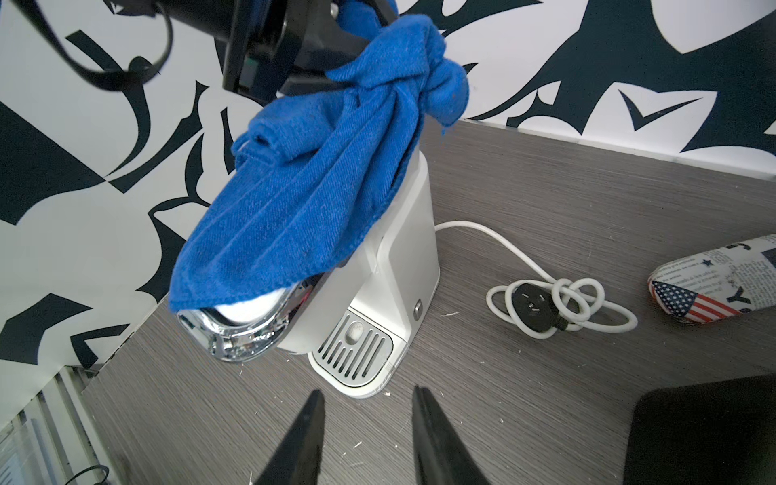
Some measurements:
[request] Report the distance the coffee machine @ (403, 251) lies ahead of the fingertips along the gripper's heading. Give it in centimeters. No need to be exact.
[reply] 13cm
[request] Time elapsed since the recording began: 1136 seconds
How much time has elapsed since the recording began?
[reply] A total of 1136 seconds has elapsed since the recording began.
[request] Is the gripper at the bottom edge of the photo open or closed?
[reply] Open
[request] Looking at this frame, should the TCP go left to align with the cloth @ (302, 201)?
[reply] yes
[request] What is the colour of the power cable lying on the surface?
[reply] White
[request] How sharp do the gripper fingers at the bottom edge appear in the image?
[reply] The gripper fingers appear dark and blurred.
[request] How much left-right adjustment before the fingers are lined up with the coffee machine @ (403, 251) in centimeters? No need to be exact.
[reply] 2cm right
